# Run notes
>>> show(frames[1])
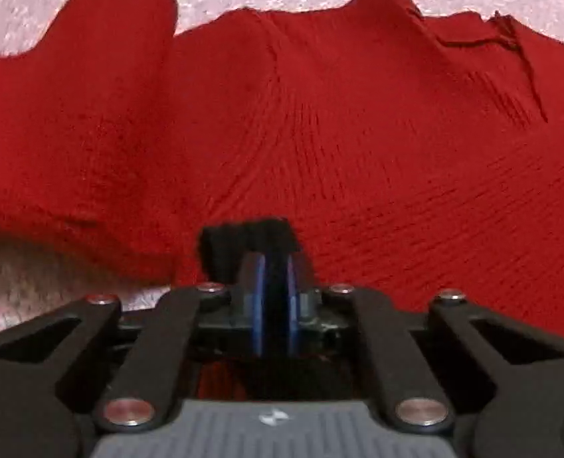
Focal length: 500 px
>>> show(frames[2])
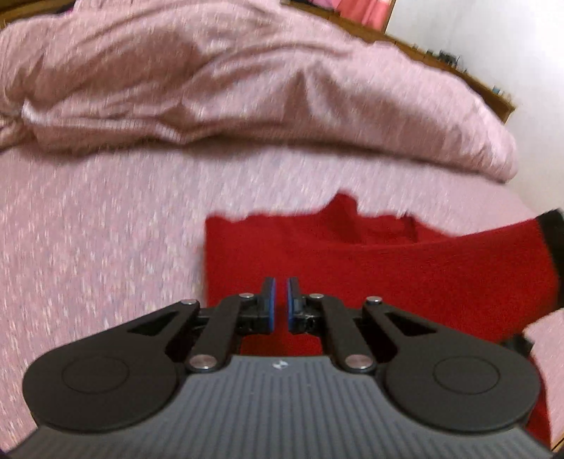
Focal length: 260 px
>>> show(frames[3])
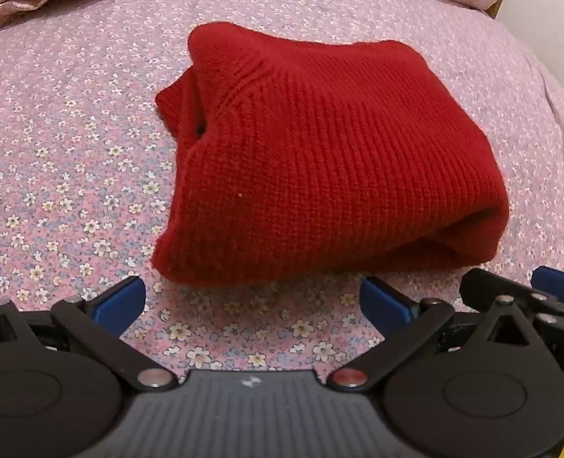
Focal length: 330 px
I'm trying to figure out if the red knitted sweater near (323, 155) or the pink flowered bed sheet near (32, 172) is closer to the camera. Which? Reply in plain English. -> Closer: the red knitted sweater
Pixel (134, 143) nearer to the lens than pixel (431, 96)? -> no
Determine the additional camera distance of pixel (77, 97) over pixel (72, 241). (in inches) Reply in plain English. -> Pixel (77, 97) is 2.7 in farther back.
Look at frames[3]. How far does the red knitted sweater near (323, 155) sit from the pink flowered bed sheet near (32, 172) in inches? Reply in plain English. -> Straight line: 9.7 in.
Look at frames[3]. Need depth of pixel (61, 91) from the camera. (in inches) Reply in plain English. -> It's 10.9 in away.
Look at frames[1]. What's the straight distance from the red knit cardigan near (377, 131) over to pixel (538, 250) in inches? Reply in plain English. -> Just about 4.1 in.
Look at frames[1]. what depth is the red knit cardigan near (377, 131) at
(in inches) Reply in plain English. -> Looks like 10.0 in.
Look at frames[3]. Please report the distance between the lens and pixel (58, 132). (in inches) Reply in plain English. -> I'd say 9.8 in.
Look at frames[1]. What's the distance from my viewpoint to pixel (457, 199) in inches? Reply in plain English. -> It's about 9.1 in away.
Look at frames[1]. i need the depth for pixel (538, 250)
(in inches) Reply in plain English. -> Approximately 8.6 in.
